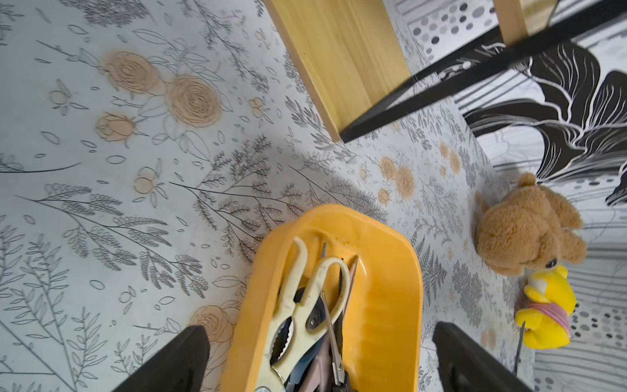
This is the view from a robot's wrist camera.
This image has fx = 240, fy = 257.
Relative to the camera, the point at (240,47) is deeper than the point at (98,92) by 62 mm.
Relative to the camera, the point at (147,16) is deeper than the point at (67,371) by 42 mm.
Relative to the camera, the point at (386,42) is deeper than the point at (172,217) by 166 mm.
